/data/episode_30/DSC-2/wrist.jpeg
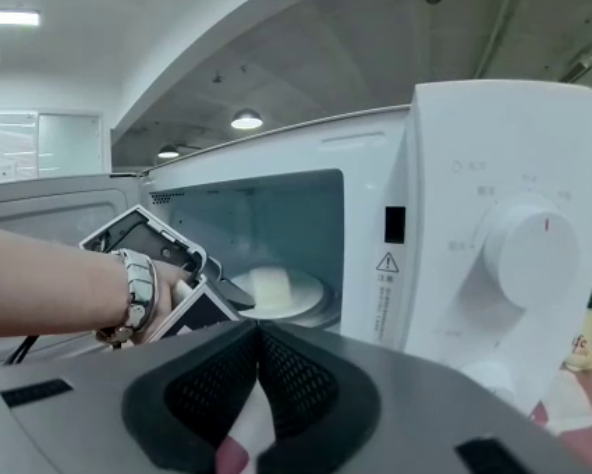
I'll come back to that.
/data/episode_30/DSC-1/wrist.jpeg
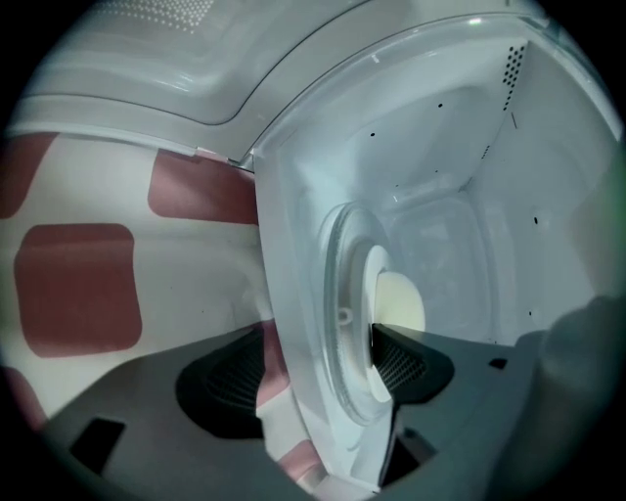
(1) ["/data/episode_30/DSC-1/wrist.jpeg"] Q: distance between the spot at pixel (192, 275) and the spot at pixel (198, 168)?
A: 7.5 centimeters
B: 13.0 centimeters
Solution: A
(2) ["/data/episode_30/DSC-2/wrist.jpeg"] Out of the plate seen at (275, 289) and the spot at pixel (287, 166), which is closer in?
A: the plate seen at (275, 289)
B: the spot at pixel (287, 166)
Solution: B
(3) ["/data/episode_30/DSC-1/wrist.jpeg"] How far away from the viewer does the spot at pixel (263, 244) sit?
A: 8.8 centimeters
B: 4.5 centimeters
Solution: A
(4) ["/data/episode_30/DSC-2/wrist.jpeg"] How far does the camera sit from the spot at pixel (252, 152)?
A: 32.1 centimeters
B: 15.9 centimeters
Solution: B
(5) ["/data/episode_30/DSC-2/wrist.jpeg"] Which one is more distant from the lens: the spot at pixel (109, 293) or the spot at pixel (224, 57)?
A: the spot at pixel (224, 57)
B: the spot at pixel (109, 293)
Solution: A
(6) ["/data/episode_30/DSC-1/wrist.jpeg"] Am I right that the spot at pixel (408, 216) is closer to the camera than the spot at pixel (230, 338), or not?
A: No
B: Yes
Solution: A
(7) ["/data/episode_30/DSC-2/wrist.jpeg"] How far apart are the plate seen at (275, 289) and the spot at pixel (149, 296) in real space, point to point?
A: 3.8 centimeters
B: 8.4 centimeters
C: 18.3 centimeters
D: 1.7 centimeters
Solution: C
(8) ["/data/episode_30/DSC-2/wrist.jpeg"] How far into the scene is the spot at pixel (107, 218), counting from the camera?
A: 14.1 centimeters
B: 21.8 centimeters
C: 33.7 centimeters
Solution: B
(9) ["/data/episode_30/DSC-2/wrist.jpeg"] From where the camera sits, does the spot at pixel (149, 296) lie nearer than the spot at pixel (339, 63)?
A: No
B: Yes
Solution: B
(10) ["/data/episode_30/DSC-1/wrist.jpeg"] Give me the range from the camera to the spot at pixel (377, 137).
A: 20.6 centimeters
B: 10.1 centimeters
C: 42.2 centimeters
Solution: B
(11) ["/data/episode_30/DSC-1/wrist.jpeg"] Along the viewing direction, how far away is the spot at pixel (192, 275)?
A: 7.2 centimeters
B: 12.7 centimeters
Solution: A
